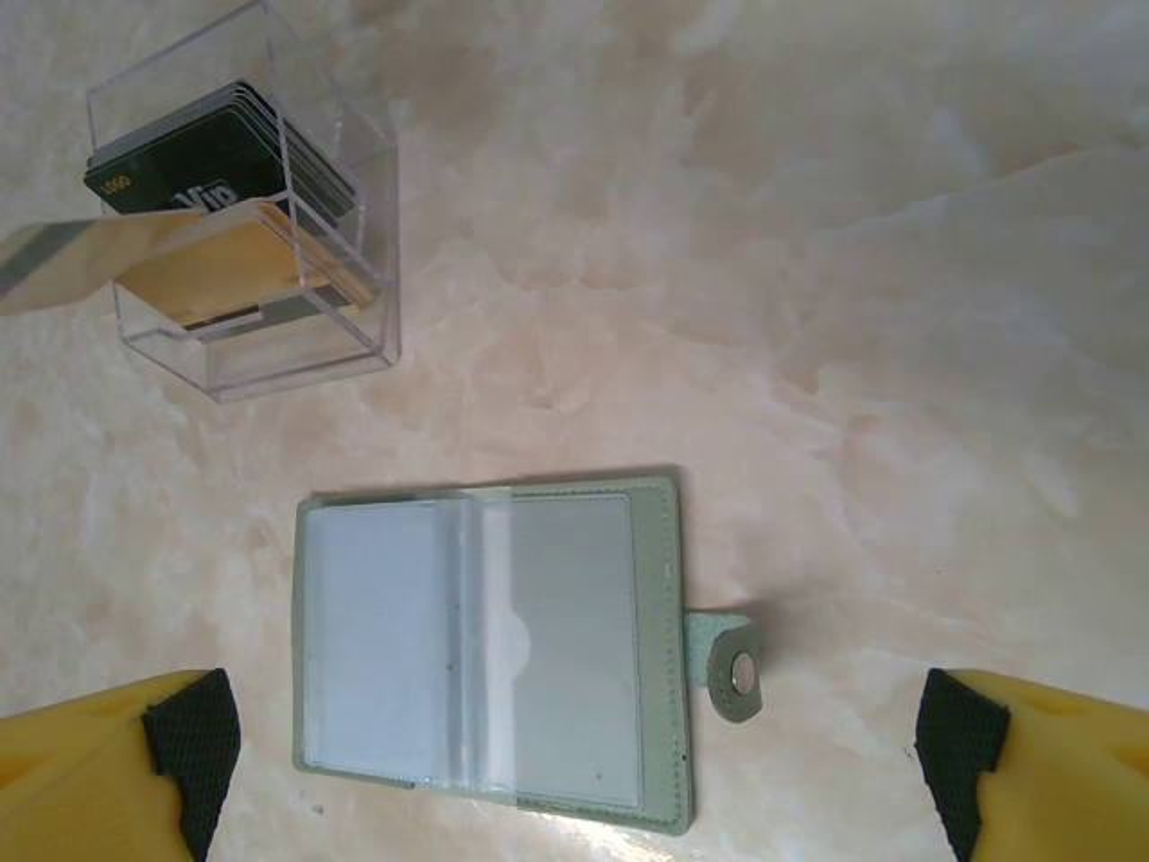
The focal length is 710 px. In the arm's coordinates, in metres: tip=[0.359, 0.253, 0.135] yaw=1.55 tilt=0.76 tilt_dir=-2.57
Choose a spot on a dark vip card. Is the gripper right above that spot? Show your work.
Dark vip card: pixel (212, 153)
Spot straight below the gripper: (775, 623)
Offset right in the image ≈ -0.174 m
Offset up in the image ≈ 0.159 m
Image right, in the arm's axes = (cos(yaw), sin(yaw)) = (cos(1.55), sin(1.55)) = (0.021, 1.000)
Image up, in the arm's axes = (-sin(yaw), cos(yaw)) = (-1.000, 0.021)
Move = offset right × image right + offset up × image up = -0.174 × (0.021, 1.000) + 0.159 × (-1.000, 0.021) = (-0.163, -0.171) m
Target = tip + move = (0.359, 0.253) + (-0.163, -0.171) = (0.196, 0.082) m
Distance to move = √((-0.163)² + (-0.171)²) = 0.236 m
Lined up (within 0.02 m)? 0.236 ≥ 0.02, so no
